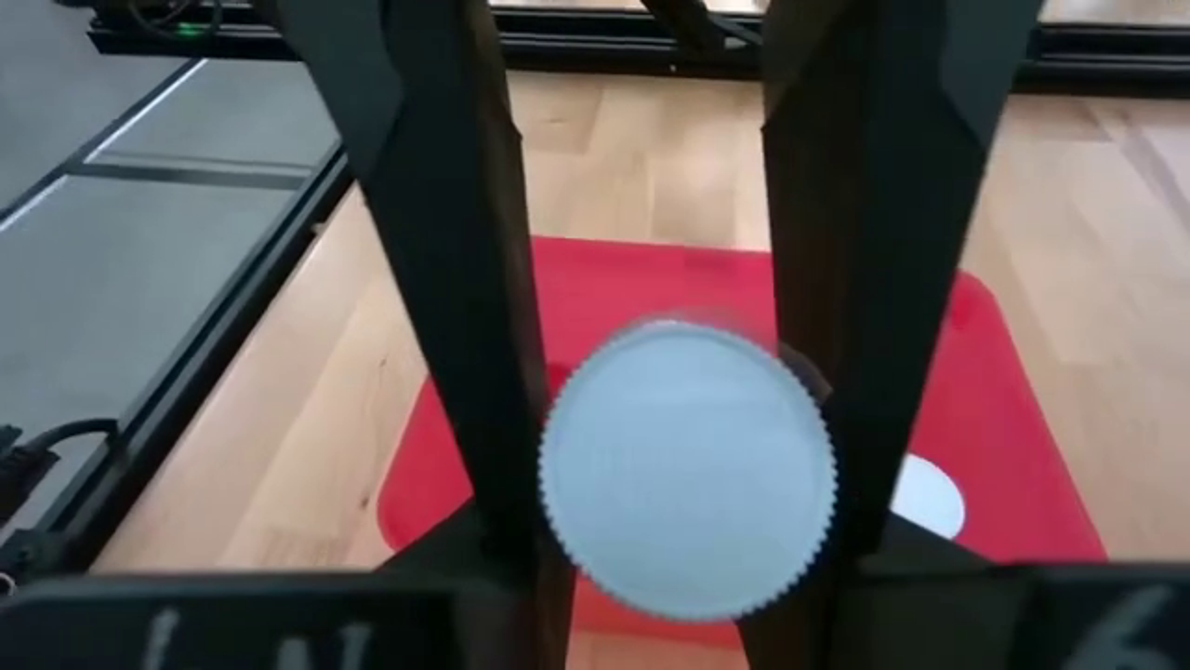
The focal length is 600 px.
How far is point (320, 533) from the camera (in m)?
0.227
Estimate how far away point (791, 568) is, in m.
0.052
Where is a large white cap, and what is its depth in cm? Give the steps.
Location: (688, 456)
Edges: (581, 366), (794, 579)
Apparent size = sqrt((794 - 581)**2 + (579 - 366)**2) = 301 px
Physical size ~ 2.6 cm
Depth = focal length * physical size / apparent size = 600 * 2.6 / 301 = 5.2 cm
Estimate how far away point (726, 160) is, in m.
0.392
